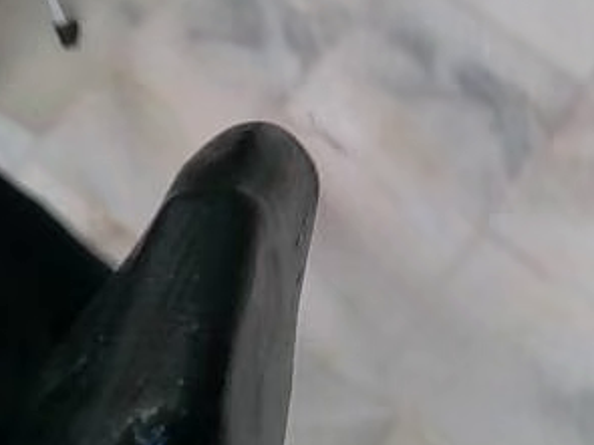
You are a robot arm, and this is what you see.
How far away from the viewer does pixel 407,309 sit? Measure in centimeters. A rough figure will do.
The depth is 77 cm.

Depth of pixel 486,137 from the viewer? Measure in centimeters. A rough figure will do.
80 cm from the camera.

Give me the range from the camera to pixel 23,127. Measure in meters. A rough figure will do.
It's about 1.02 m away.

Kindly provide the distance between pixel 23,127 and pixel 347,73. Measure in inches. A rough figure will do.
Best guess: 16 in.

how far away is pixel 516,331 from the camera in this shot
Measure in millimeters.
I'd say 736 mm.

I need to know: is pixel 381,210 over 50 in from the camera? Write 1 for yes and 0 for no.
0

